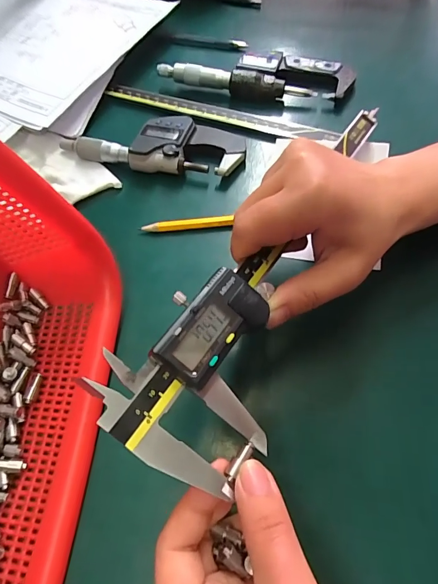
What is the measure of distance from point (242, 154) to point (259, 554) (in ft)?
0.909

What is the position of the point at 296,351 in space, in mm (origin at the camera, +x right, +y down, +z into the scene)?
(56, 43, 273)

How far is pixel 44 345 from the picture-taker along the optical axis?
257 millimetres

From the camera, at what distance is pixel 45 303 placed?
0.262m

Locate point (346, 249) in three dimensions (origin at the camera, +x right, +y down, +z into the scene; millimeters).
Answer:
(68, -22, 199)

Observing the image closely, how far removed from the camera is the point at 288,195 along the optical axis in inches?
7.27

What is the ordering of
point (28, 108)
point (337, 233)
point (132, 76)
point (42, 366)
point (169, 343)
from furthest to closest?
point (132, 76) > point (28, 108) > point (42, 366) > point (337, 233) > point (169, 343)

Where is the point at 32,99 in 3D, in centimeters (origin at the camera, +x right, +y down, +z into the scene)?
(-17.1, -17.7, 34.5)

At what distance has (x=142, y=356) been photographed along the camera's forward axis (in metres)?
0.254

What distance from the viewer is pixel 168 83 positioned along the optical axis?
374 mm

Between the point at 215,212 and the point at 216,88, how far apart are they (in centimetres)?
14.4

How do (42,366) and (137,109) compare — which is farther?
(137,109)

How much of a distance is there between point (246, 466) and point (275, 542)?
31mm

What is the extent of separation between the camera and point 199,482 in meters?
0.158

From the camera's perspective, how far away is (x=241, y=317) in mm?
185

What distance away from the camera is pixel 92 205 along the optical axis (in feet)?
1.037

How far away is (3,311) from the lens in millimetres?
249

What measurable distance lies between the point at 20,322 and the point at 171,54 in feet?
1.066

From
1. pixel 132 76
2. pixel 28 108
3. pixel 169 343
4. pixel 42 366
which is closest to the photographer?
pixel 169 343

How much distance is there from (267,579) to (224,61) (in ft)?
1.449

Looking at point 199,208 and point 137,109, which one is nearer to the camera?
point 199,208

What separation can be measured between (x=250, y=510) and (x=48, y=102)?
365 mm

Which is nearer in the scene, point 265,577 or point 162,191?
point 265,577
